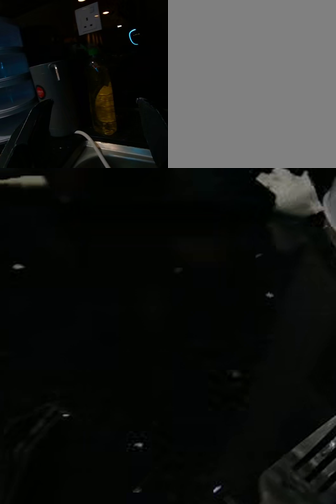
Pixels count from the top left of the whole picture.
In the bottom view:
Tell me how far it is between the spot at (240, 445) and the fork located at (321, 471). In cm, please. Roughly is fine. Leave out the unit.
3
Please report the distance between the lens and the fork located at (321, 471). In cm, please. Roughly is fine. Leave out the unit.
21
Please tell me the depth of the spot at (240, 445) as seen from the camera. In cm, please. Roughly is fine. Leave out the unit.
21
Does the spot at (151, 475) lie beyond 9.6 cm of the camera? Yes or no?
yes
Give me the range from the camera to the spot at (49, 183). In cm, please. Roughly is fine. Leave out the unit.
35
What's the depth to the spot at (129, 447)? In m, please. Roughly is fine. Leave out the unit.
0.20
